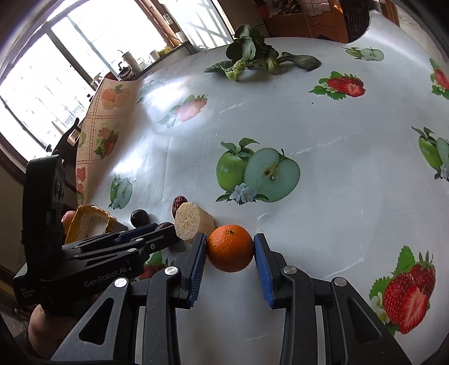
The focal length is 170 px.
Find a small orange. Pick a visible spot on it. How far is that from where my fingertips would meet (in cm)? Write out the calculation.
Where the fingertips would meet: pixel (230, 240), depth ~ 12.9 cm
Small orange: pixel (229, 243), depth ~ 10.9 cm
Forward = object depth - fingertip depth = 10.9 - 12.9 = -2.0 cm
Right of the fingertips ~ 0.0 cm
Down from the fingertips ~ -0.4 cm
Distance = sqrt(forward**2 + right**2 + down**2) = sqrt((-2.0)**2 + 0.0**2 + (-0.4)**2) = 2.0 cm
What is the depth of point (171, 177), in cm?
22.6
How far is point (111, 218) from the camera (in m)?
0.203
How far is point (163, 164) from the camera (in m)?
0.241
